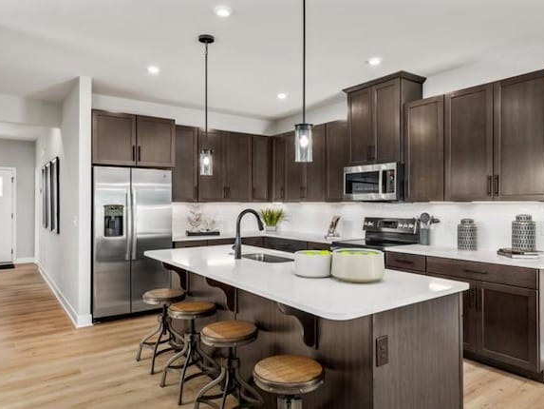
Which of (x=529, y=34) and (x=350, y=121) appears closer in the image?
(x=529, y=34)

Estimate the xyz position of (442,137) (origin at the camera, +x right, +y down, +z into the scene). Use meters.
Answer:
(1.66, -0.65, 3.87)

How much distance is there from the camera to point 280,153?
6143 millimetres

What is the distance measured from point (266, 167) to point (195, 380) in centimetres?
381

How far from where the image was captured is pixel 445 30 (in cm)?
320

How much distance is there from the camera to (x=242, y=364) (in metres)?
2.74

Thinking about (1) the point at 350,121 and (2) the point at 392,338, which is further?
(1) the point at 350,121

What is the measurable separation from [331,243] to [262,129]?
8.93 feet

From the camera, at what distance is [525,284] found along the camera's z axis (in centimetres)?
303

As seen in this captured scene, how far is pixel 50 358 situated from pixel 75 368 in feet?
1.32

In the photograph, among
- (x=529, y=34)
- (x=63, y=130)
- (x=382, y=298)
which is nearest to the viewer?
(x=382, y=298)

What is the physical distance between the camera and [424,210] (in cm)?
441

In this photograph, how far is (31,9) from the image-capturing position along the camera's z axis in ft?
9.08

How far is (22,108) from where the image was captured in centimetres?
508

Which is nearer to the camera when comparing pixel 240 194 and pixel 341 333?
pixel 341 333

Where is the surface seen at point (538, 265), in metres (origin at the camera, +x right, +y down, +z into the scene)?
(1.97, 0.45, 2.96)

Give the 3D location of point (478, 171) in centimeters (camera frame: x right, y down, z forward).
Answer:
(187, -30, 361)

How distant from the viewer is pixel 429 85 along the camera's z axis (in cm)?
434

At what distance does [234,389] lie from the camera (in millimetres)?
2631

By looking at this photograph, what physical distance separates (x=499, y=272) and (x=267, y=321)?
1987mm

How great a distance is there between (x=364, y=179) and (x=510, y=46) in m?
1.82

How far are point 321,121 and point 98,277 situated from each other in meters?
3.66

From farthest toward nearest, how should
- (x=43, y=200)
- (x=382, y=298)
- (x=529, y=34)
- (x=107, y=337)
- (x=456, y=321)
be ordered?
1. (x=43, y=200)
2. (x=107, y=337)
3. (x=529, y=34)
4. (x=456, y=321)
5. (x=382, y=298)
